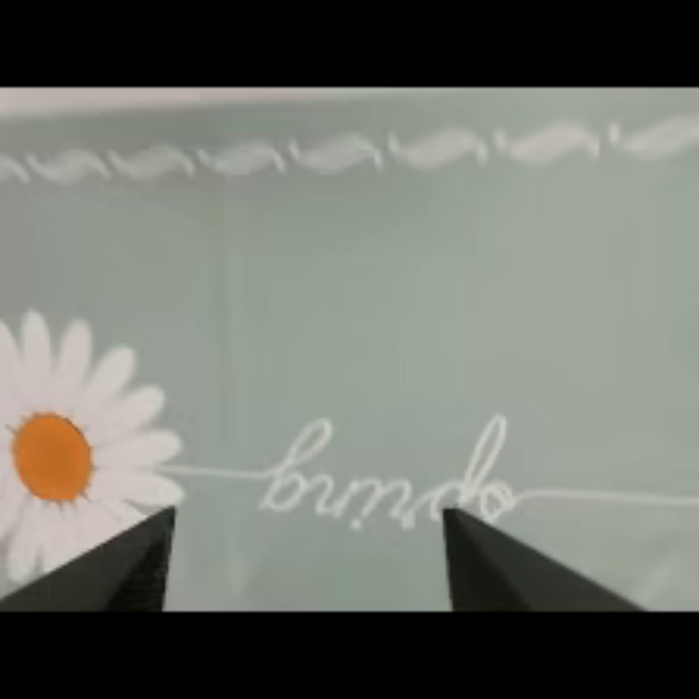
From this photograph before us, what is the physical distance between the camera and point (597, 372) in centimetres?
26.5

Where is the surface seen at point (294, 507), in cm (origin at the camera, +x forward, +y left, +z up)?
(30.5, 0.4, -5.1)

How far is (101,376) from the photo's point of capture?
0.314 metres

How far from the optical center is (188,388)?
30.6cm

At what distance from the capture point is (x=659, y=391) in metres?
0.261

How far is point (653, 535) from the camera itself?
0.271 metres

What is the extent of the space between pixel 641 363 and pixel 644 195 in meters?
0.059

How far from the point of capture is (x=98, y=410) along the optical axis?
31.8cm

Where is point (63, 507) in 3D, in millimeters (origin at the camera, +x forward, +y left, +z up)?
(330, 111, -55)

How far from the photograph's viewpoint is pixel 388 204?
0.270 m

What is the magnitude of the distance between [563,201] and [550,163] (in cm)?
1.4

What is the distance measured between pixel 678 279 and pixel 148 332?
0.205 meters

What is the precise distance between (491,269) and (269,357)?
0.308ft

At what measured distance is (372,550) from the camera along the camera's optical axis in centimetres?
30.0

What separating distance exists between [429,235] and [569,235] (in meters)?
0.050

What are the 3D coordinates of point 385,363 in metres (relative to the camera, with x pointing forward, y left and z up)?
(0.284, -0.033, 0.010)

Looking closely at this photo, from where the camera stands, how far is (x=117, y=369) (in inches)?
12.28

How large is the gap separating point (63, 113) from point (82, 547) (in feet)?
0.623
